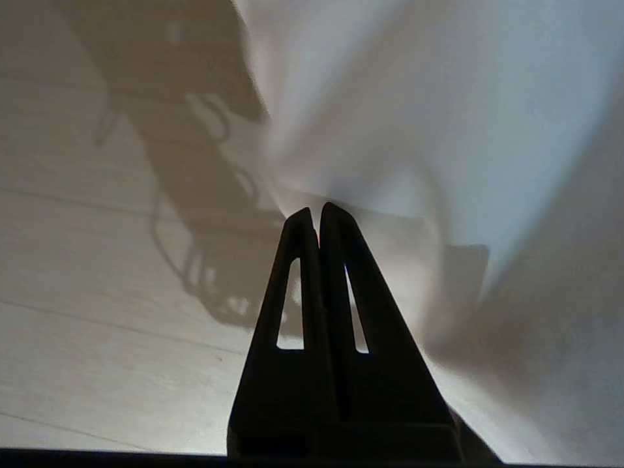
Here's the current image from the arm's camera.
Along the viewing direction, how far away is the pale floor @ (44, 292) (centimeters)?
71.5 cm.
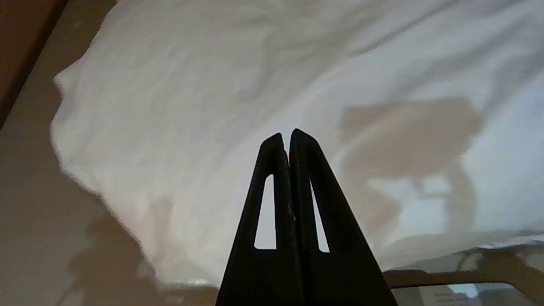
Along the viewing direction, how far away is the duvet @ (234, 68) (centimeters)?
40.5 cm.
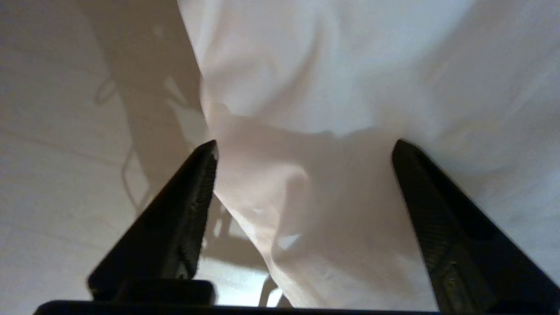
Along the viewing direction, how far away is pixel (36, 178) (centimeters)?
66.3 cm.
